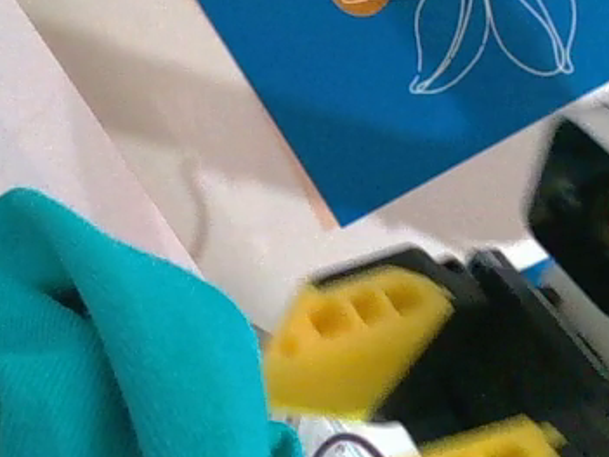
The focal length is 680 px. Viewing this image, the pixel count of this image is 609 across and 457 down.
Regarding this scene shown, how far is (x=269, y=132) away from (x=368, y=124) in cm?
9.4

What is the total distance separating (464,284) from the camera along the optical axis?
213mm

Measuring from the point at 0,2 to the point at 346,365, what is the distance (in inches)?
20.65

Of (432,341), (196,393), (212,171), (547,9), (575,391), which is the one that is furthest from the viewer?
(212,171)

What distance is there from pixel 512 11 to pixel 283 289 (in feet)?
1.095

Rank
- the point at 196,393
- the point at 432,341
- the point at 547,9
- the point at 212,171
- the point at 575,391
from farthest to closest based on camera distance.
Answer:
the point at 212,171 → the point at 547,9 → the point at 432,341 → the point at 575,391 → the point at 196,393

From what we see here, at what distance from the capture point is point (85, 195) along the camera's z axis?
1.791 feet

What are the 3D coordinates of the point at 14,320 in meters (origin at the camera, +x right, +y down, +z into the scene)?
(-0.034, 0.011, 0.076)

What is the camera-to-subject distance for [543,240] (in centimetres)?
20.1

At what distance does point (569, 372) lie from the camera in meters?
0.189

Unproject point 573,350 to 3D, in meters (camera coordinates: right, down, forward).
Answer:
(0.074, 0.034, 0.196)

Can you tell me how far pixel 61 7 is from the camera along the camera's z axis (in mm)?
646

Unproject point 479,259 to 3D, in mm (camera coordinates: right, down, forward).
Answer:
(56, 10, 228)

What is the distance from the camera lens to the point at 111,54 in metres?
0.657

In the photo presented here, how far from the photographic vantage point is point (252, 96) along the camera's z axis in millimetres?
657

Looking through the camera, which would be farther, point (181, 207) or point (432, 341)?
point (181, 207)

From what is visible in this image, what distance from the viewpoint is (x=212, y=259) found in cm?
71.9

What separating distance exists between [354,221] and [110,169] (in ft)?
0.796

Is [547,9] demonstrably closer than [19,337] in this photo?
No

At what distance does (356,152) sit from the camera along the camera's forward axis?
0.664 metres

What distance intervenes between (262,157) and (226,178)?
0.043 metres

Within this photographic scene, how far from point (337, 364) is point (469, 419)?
5.4cm
